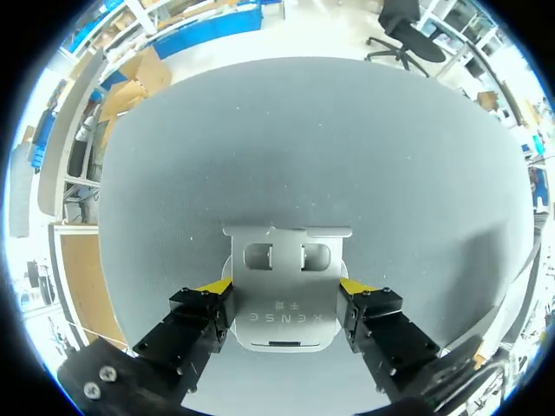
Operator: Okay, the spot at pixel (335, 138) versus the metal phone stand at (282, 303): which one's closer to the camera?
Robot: It's the metal phone stand at (282, 303).
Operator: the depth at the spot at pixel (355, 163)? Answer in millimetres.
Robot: About 166 millimetres from the camera.
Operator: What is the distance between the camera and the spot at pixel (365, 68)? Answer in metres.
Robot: It's roughly 0.174 metres from the lens.
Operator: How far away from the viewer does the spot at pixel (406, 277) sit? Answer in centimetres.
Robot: It's 15.7 centimetres away.
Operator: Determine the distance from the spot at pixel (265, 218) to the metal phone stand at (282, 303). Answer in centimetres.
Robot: Looks like 8.5 centimetres.
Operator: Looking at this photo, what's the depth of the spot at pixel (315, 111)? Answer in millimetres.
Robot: It's roughly 170 millimetres from the lens.
